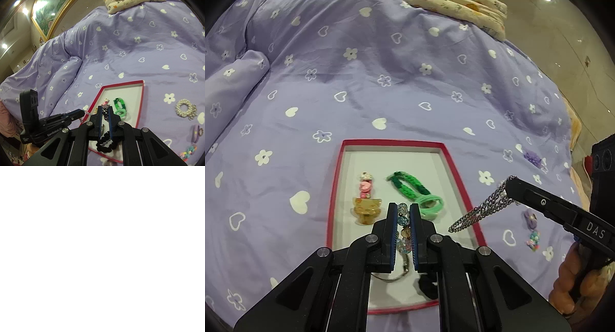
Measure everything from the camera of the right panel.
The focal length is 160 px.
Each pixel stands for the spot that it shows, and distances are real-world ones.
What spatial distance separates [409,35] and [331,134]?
0.39 m

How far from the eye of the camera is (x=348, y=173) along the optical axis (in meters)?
0.27

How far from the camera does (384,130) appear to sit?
374mm

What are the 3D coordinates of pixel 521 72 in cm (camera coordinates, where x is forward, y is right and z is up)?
(43.7, 51.1, 41.0)

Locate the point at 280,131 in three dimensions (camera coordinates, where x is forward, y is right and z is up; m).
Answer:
(0.282, -0.286, 0.086)

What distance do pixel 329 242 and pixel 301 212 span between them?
0.08 meters

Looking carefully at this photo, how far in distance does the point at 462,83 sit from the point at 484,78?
99mm

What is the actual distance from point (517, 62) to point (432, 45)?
0.40 meters

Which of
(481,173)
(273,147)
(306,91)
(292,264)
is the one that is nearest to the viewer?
(292,264)

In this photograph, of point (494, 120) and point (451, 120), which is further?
point (494, 120)

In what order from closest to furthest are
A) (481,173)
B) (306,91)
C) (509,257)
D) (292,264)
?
(292,264) < (509,257) < (481,173) < (306,91)

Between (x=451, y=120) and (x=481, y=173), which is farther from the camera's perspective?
(x=451, y=120)

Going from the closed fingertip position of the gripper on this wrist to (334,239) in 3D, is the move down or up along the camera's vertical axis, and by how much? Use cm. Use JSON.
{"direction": "down", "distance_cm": 6.2}

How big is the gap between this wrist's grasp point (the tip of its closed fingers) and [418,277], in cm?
12.1

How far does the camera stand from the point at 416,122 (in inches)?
15.55

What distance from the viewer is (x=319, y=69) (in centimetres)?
36.9

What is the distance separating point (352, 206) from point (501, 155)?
40.5 centimetres

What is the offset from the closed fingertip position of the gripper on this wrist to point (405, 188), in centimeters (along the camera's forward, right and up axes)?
(13.2, 0.5, 0.2)

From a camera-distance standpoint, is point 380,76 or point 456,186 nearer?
point 456,186

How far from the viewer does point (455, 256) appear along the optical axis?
0.210ft

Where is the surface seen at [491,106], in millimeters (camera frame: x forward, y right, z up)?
(505, 339, 239)

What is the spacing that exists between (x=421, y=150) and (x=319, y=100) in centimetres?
31.0

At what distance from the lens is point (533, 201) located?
97 mm

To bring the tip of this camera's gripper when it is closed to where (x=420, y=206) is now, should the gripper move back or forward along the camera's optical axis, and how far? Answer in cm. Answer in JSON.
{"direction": "forward", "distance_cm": 11.6}

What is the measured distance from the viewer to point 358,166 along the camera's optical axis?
28.9 centimetres

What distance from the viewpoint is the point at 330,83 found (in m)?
0.39

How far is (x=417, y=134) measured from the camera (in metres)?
0.38
